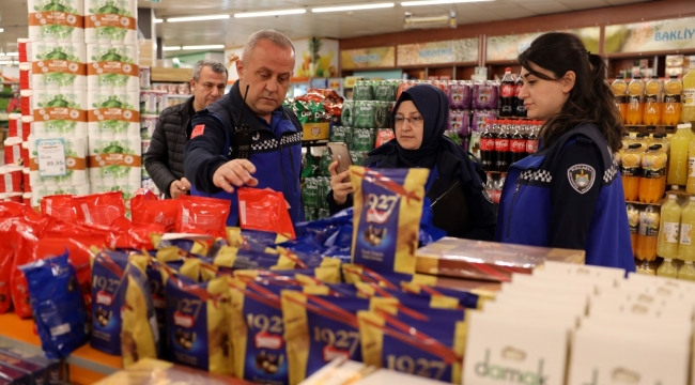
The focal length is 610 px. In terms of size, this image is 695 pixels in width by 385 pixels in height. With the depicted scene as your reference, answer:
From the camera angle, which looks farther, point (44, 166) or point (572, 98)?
point (44, 166)

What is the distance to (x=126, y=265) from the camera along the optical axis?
1344 millimetres

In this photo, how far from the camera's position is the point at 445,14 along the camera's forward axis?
11469 mm

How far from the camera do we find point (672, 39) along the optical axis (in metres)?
11.0

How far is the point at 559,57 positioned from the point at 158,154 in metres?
2.77

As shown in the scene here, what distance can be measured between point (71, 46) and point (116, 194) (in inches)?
125

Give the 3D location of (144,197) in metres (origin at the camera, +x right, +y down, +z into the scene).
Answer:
(-0.72, 0.02, 2.16)

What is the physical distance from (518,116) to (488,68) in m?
8.82

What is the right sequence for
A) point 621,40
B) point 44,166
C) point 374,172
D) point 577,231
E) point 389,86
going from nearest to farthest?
point 374,172 → point 577,231 → point 44,166 → point 389,86 → point 621,40

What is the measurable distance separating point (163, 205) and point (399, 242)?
1.08m

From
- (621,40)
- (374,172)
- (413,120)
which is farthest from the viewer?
(621,40)

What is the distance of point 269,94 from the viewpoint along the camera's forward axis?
2527mm

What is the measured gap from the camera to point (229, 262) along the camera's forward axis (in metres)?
1.39

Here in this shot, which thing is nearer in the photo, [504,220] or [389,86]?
[504,220]

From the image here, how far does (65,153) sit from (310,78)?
12419mm

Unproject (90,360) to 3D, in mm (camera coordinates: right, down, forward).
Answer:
(-576, 377, 1362)

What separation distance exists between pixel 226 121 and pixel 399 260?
56.8 inches

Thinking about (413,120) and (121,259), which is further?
(413,120)

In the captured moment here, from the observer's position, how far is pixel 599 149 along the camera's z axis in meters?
2.21

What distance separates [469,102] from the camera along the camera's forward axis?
571 cm

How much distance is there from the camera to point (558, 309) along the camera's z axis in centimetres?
101

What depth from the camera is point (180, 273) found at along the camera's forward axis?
133 centimetres

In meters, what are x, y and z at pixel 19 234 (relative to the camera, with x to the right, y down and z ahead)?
(-0.91, 0.12, 1.69)
